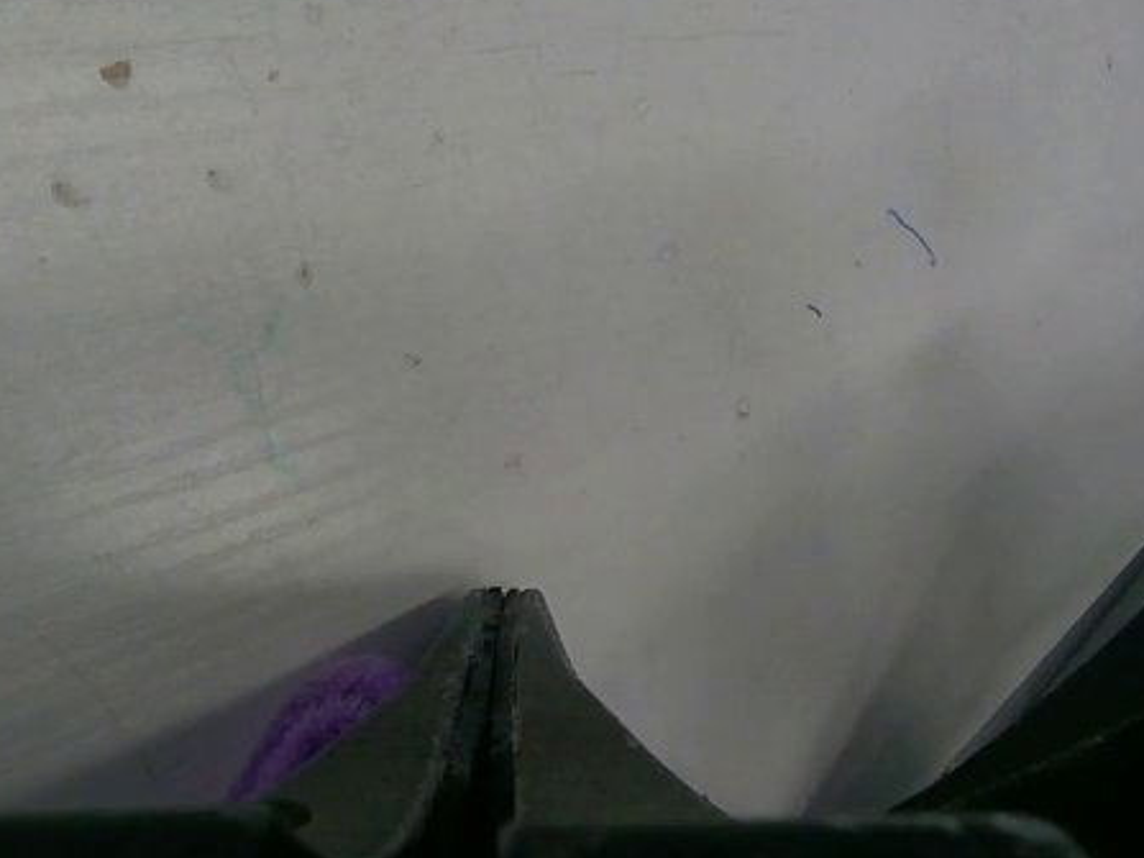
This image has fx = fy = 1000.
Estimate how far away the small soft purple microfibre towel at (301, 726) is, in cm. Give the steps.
True size ≈ 2.4 cm
Opposite edges: (238, 775), (388, 660)
Size in the image = √((388 − 238)² + (775 − 660)²) = 189 px
Depth = focal length × true size / size in the image = 1000 × 2.4 / 189 = 12.7 cm
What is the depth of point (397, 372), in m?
0.141
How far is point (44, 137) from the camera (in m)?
0.109
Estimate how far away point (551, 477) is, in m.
0.161
